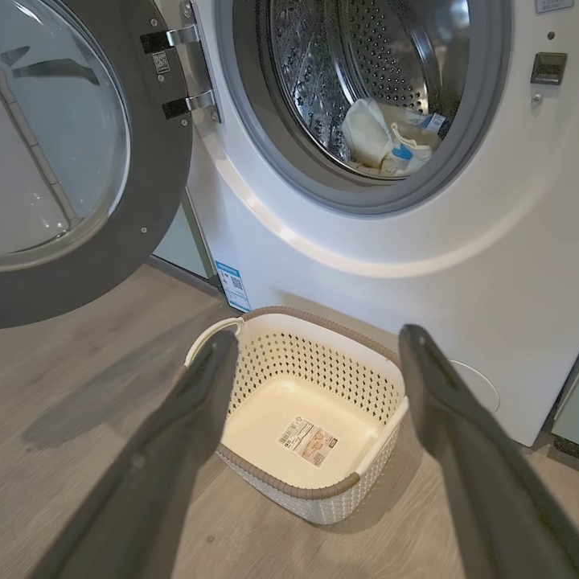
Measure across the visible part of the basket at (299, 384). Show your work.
True span ≈ 24.2 cm
Edge pixels: (246, 479), (334, 324)
Span in pixels = sqrt((334 - 246)^2 + (479 - 324)^2) = 178 px
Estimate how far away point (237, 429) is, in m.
0.631
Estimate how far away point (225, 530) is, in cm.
51.8
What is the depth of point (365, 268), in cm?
52.7
